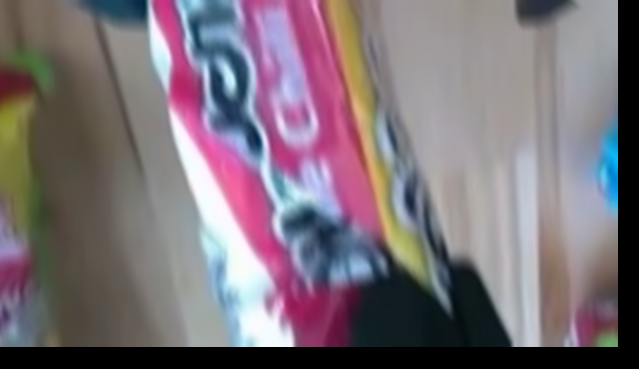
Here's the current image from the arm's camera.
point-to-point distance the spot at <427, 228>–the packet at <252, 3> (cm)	3.5
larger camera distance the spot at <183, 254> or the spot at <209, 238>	spot at <183, 254>
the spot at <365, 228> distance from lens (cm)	9.5
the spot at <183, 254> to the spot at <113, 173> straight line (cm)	3.3
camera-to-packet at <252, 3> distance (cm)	9.1
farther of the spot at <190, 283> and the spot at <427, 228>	spot at <190, 283>
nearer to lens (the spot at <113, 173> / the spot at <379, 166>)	spot at <379, 166>
